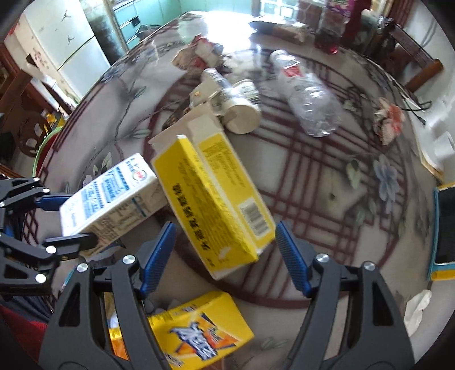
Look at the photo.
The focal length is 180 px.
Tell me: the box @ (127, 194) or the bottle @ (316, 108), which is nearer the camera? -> the box
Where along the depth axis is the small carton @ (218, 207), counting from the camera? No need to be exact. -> 12 cm
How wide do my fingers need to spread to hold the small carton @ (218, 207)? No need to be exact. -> 7 cm
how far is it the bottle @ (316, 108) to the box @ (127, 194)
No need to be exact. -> 21 cm
